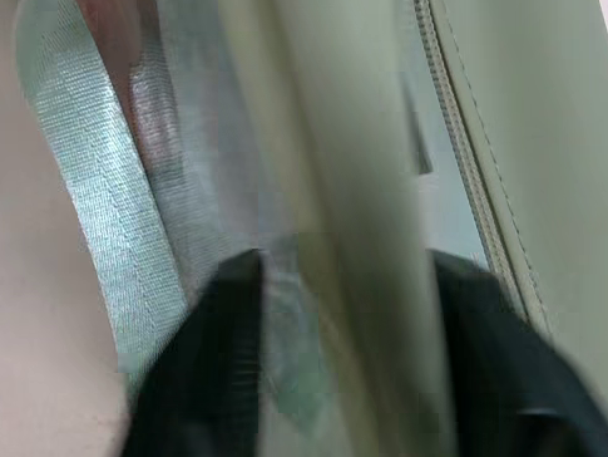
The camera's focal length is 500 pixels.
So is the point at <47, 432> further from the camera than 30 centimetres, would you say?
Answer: Nope
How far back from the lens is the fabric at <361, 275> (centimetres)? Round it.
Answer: Approximately 7 centimetres.
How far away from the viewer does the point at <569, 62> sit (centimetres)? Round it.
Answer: That's 9 centimetres.
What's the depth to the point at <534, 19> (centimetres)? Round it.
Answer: The depth is 9 centimetres.
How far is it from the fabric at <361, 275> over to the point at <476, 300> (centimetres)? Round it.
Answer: They're about 2 centimetres apart.
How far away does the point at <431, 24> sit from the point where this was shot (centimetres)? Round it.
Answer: About 9 centimetres.
